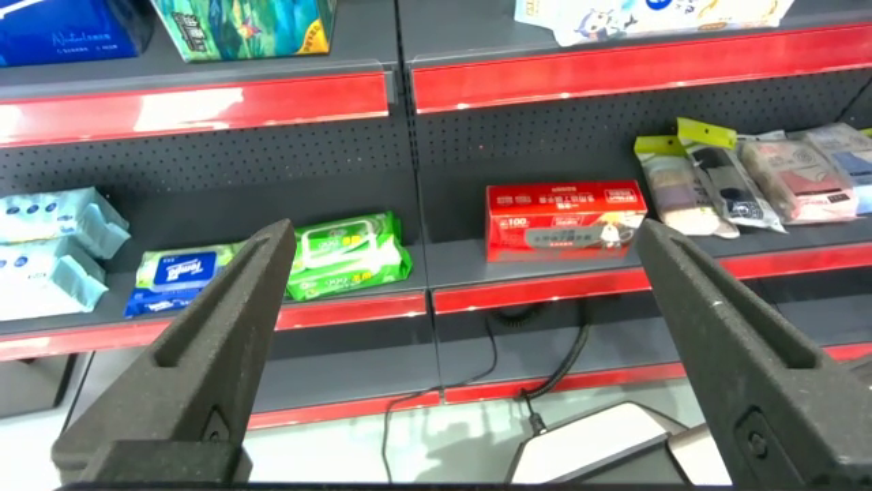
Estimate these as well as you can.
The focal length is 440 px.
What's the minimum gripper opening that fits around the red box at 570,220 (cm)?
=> 11.1 cm
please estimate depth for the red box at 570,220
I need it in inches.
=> 23.5 in
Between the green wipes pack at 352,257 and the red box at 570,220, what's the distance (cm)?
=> 30.0 cm
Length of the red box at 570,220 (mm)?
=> 211 mm
